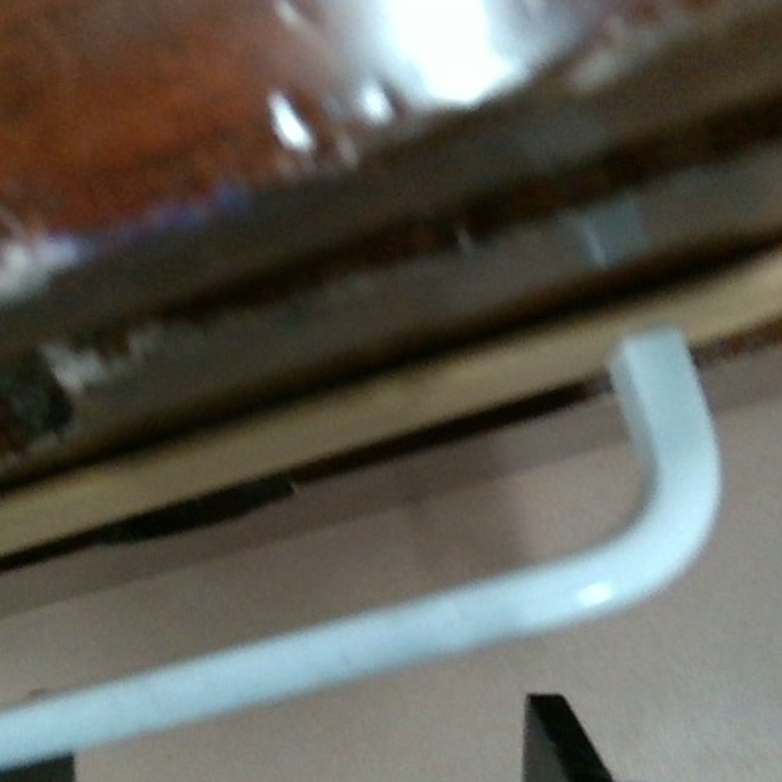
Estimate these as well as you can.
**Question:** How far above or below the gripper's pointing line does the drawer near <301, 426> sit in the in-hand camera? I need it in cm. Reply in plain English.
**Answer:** The vertical component of the drawer near <301, 426>'s offset from the gripper axis, in the wrist image, is 7.0 cm up.

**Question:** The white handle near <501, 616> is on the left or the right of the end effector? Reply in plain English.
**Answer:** In the photo, the white handle near <501, 616> is found to the right of the gripper.

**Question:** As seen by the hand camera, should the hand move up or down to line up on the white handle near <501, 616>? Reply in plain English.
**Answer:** To face the white handle near <501, 616> head-on, the arm should shift in its camera frame up.

